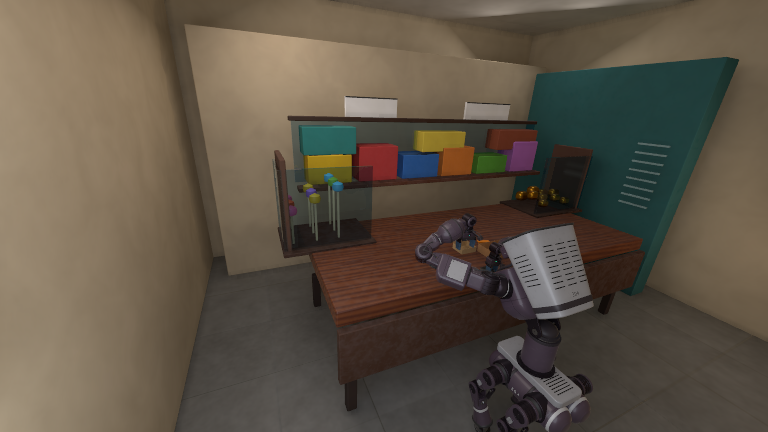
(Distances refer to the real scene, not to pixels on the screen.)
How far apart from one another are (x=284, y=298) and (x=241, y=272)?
76.9 cm

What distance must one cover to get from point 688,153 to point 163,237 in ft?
14.69

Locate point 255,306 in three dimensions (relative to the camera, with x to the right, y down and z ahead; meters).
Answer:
(-1.276, 0.899, 2.893)

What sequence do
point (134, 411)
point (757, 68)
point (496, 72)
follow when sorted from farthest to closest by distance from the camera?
point (496, 72)
point (757, 68)
point (134, 411)

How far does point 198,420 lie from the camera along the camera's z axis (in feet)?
6.08

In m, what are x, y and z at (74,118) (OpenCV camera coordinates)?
(-1.225, -0.386, 1.153)

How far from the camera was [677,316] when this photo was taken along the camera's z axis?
9.816ft

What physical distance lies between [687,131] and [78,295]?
4392 millimetres

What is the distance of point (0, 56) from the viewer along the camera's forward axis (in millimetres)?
837

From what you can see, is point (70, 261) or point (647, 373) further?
point (647, 373)

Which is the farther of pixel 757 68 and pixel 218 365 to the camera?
pixel 757 68

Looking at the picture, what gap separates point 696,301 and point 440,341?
318.9cm

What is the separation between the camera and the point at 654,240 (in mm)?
3048

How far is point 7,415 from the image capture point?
28.77 inches

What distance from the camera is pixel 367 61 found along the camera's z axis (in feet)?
10.39

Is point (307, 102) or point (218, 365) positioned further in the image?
point (307, 102)

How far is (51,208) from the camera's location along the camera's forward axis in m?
0.97

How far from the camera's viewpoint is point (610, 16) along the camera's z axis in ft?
11.39

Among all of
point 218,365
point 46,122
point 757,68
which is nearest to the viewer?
point 46,122

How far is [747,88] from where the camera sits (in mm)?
2641

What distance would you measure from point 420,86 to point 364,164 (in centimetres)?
145.5

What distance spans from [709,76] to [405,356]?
3.50m

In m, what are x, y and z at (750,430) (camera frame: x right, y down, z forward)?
(2.419, 1.416, 1.923)
